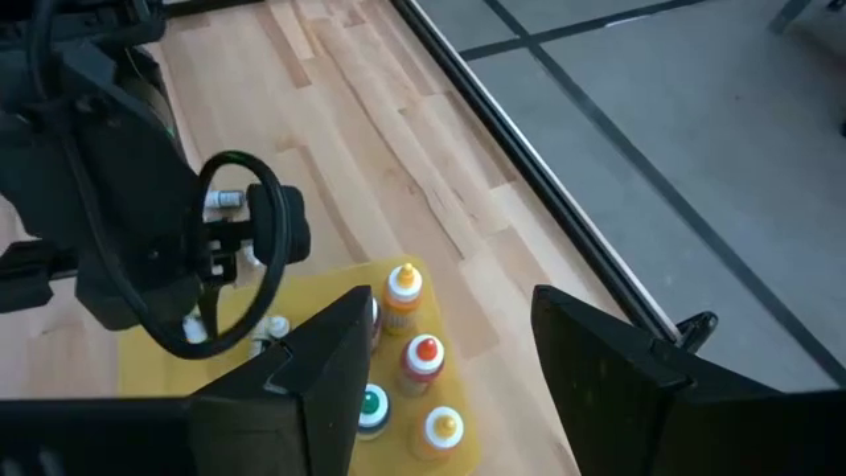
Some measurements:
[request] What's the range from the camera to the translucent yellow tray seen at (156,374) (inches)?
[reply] 15.1
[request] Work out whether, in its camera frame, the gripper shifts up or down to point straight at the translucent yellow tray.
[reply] down
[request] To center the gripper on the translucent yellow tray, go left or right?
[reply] left
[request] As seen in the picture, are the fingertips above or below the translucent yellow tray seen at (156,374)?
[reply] above
